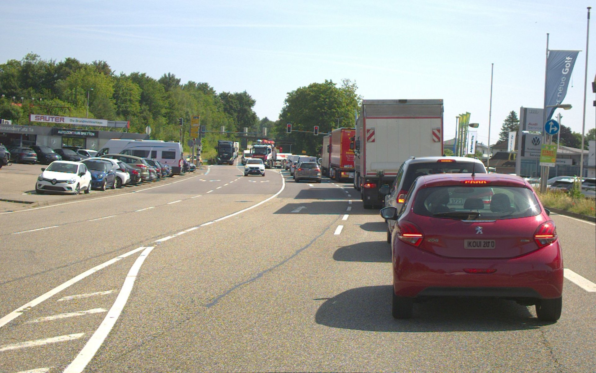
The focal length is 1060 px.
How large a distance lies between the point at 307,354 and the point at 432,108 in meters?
26.1

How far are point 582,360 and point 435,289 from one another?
1862 mm

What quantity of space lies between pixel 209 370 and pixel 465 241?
3.18 m

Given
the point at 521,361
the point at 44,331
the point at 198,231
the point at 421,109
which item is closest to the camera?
the point at 521,361

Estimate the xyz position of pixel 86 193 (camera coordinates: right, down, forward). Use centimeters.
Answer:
(-901, 45, 4575)

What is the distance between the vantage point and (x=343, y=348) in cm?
902

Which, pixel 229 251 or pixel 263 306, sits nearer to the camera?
pixel 263 306

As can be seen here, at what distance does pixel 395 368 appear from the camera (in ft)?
27.3

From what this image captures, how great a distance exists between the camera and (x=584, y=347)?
9279 mm

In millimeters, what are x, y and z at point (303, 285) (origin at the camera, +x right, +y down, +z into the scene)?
(94, 1325, 13875)

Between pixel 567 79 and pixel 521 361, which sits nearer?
pixel 521 361

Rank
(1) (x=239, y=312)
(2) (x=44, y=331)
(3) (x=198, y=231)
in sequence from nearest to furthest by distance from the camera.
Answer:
(2) (x=44, y=331)
(1) (x=239, y=312)
(3) (x=198, y=231)

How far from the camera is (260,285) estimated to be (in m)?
13.7

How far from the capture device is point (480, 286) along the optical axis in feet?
33.0

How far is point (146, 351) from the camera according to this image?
29.2ft

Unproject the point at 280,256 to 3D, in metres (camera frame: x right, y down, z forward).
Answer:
(-0.27, 1.23, 17.99)

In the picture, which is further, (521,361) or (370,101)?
(370,101)

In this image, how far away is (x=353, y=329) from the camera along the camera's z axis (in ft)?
33.6

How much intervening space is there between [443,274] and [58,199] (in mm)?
31631

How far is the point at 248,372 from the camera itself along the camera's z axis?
802 centimetres

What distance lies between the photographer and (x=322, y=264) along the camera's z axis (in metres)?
16.7

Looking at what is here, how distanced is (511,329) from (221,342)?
2.83 meters

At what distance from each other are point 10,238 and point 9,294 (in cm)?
929
